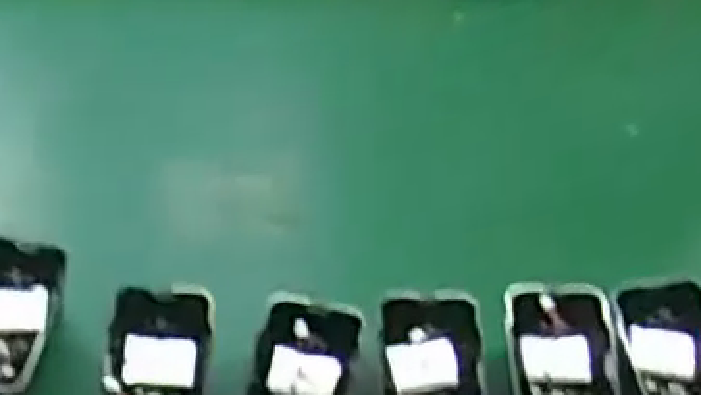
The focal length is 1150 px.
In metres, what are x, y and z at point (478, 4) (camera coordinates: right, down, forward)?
(0.080, -0.121, 0.730)

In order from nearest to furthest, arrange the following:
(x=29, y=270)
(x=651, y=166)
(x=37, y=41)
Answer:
(x=29, y=270)
(x=651, y=166)
(x=37, y=41)

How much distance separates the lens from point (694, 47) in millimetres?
669

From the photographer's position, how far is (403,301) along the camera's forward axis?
49.0 cm

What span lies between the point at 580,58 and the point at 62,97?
1.092 ft

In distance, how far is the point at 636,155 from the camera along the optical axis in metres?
0.671

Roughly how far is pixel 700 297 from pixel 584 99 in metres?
0.191

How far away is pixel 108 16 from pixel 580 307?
15.12 inches

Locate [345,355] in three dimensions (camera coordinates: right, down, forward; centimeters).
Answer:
(-0.2, 6.7, 48.5)

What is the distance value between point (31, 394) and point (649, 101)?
1.268 feet

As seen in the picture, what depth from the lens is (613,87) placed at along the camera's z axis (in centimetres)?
67.8

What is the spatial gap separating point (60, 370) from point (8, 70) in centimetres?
32.5

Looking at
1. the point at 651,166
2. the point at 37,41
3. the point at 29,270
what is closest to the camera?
the point at 29,270

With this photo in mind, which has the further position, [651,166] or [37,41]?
[37,41]

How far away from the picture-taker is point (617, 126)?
674mm

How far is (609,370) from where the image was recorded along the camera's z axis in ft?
1.640

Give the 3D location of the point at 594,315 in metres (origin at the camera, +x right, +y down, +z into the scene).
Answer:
(0.106, 0.052, 0.512)

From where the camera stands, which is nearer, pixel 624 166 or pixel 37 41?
pixel 624 166

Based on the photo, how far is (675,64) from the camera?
0.668m

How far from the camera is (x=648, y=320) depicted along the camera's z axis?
51.5 cm

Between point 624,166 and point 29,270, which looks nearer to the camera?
point 29,270

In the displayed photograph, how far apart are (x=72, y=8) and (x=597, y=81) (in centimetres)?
33.7

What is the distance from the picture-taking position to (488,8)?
0.727m
